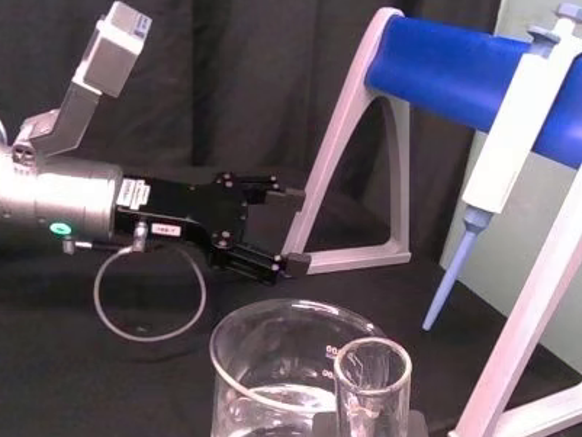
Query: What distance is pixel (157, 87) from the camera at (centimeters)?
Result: around 84 cm
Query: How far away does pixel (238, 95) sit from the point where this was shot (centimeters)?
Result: around 89 cm
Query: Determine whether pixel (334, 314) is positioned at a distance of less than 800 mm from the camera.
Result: yes
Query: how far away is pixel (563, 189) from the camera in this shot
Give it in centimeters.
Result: around 84 cm
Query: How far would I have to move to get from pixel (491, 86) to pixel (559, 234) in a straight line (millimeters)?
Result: around 132 mm
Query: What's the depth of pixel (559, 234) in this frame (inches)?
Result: around 13 in
